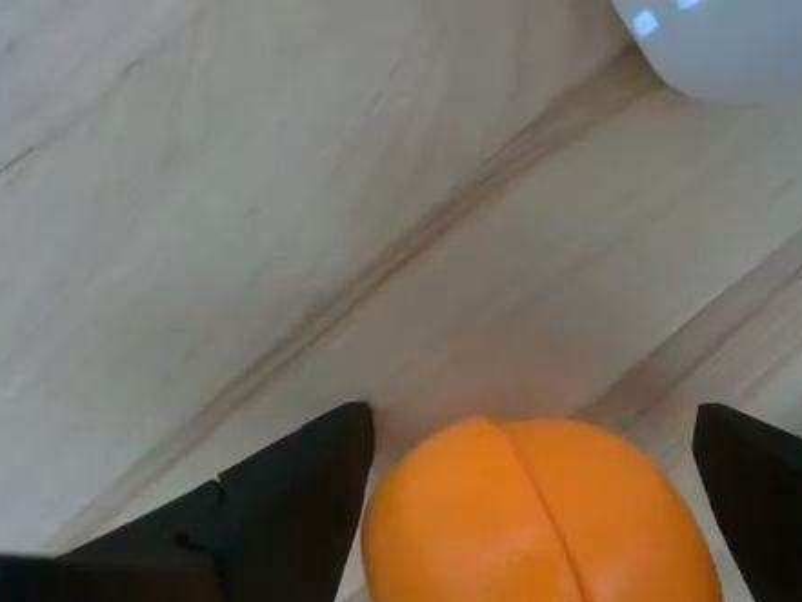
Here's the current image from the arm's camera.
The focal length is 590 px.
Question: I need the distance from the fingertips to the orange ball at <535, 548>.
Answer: roughly 0.034 m

